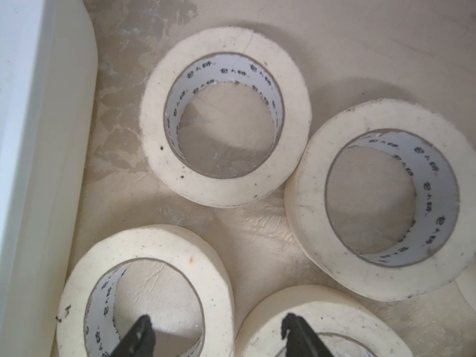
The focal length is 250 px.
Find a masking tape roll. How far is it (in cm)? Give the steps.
Pixel: (223, 54)
Edge pixels: (186, 197), (263, 36)
Size in pixels = sqrt((263 - 186)^2 + (197 - 36)^2) = 178 px
Actual size: about 11.4 cm
Distance from the camera = focal length * actual size / size in pixels = 250 * 11.4 / 178 = 16.0 cm
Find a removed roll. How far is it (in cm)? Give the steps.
Pixel: (390, 126)
Edge pixels: (331, 275), (450, 123)
Size in pixels = sqrt((450 - 331)^2 + (275 - 123)^2) = 193 px
Actual size: about 11.6 cm
Distance from the camera = focal length * actual size / size in pixels = 250 * 11.6 / 193 = 15.0 cm
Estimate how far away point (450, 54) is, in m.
0.197
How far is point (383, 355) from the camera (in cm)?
15.2
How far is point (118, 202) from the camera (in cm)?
20.6
